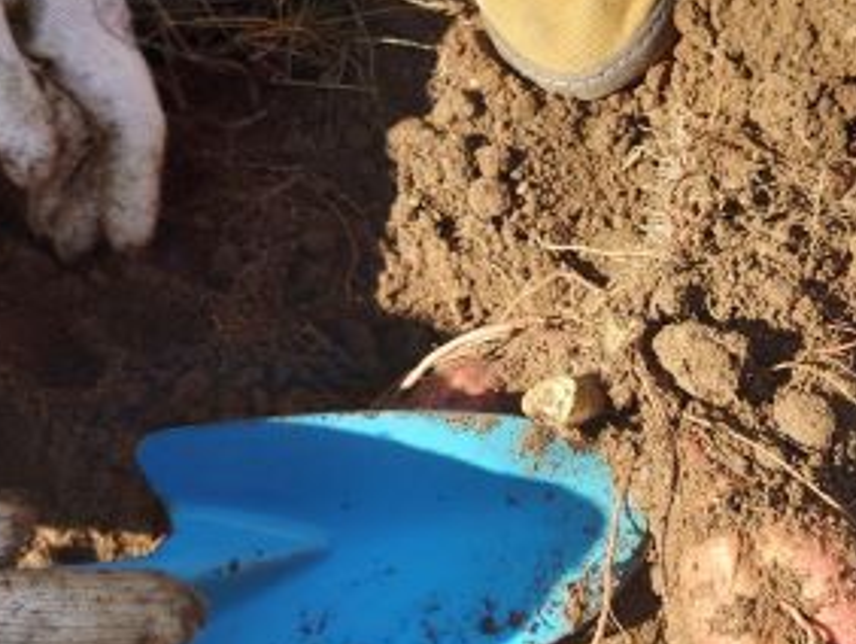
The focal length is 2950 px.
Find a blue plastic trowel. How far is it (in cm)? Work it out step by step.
Location: (374, 554)
Endpoints: (119, 566), (635, 517)
Size in the image = √((635 - 119)² + (566 - 517)²) = 518 px
Actual size ≈ 16.2 cm
Distance = focal length · actual size / size in the image = 2950 · 16.2 / 518 = 92.3 cm
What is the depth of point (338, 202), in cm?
102.1
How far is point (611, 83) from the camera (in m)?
1.007
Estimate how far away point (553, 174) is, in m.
1.005
